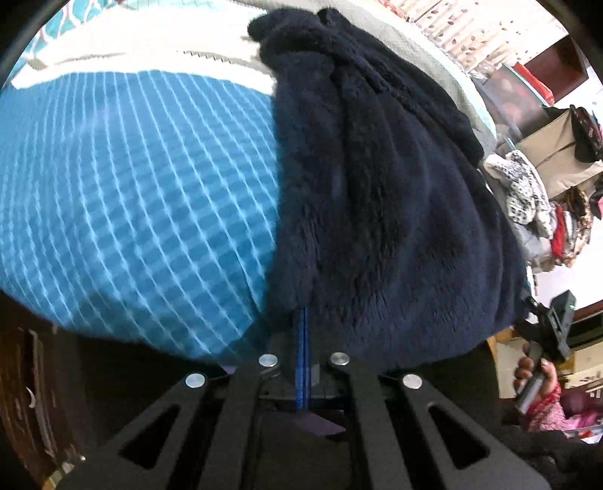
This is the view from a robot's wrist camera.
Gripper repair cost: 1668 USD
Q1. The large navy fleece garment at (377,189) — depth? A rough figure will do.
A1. 0.14 meters

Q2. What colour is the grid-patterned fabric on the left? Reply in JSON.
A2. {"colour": "blue"}

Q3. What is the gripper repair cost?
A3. 1668 USD

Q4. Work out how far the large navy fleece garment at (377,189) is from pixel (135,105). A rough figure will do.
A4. 0.19 meters

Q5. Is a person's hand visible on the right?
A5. Yes, it is.

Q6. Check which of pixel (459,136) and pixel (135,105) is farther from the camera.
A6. pixel (459,136)

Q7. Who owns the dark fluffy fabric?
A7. Can't tell from the photo.

